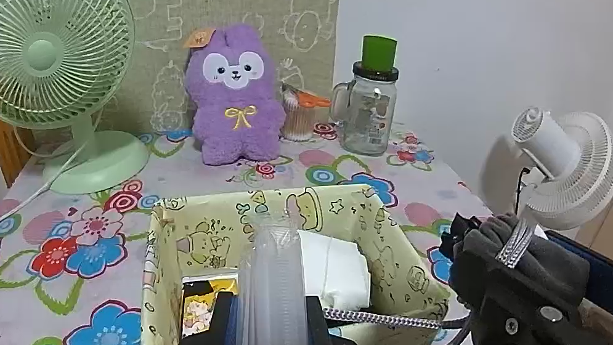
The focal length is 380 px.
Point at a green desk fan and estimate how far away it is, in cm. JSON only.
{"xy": [47, 53], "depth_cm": 33.3}
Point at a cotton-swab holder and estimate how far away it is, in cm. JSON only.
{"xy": [300, 115], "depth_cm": 59.5}
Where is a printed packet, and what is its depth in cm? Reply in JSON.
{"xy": [198, 300], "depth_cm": 30.8}
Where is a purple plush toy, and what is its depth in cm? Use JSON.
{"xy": [236, 93], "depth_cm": 52.0}
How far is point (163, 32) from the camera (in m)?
0.55
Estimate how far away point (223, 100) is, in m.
0.52
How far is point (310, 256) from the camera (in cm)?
30.0
